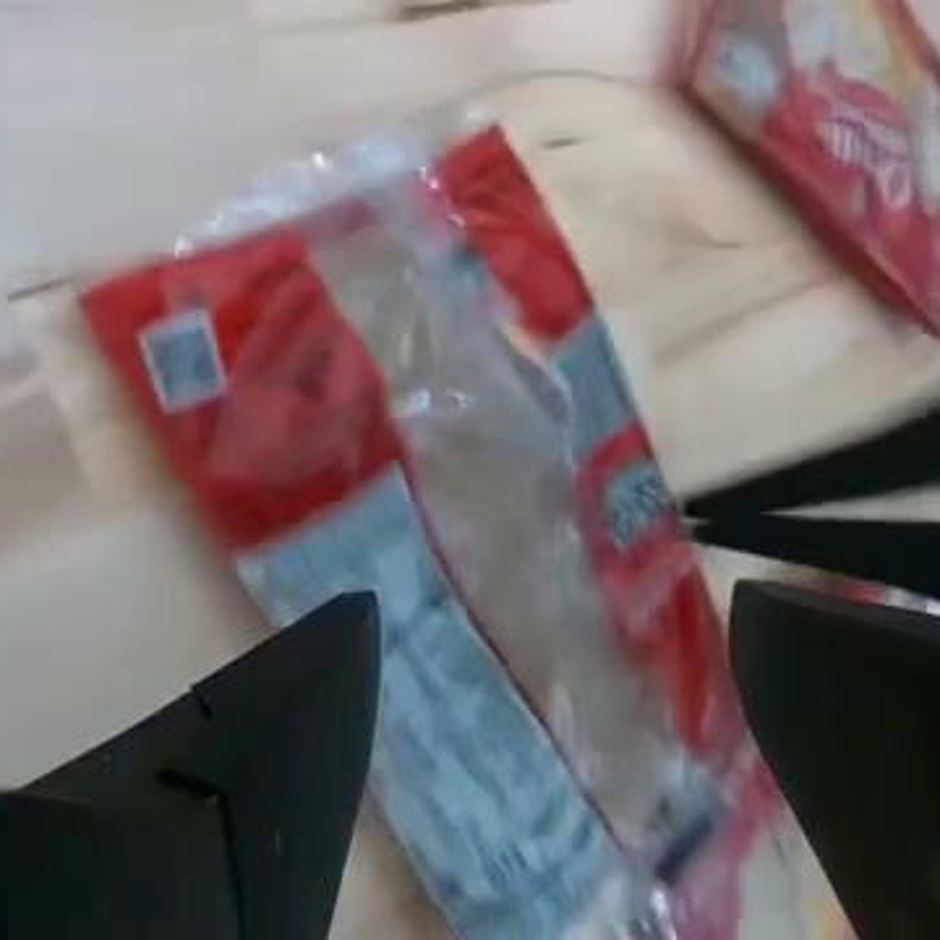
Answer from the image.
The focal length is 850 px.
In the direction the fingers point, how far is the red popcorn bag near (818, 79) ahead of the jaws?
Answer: about 21.2 cm
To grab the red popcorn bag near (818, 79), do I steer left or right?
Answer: right
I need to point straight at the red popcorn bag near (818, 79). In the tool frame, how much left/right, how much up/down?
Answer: right: 10.4 cm, up: 8.5 cm
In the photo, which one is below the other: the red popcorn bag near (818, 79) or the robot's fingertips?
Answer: the robot's fingertips
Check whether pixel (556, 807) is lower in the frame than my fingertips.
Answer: yes
